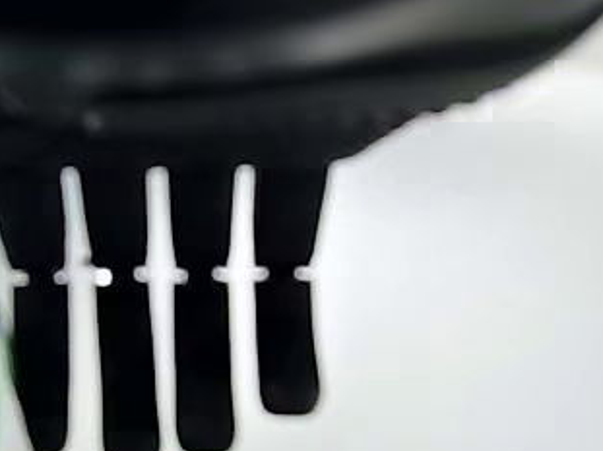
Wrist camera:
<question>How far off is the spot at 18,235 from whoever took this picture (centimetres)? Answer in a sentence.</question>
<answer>From the viewpoint of this photo, the spot at 18,235 is 10.3cm away.</answer>
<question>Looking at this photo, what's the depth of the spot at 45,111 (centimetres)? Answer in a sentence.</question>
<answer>The estimated depth of the spot at 45,111 from the camera is 6.1cm.</answer>
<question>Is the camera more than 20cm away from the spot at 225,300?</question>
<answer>No.</answer>
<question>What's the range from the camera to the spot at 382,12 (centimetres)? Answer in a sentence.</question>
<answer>Relative to the camera, the spot at 382,12 sits at a depth of 5.6cm.</answer>
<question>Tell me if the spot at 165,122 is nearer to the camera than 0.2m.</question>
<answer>Yes.</answer>
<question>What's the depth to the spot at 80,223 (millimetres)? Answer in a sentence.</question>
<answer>In camera coordinates, the spot at 80,223 has a depth of 111mm.</answer>
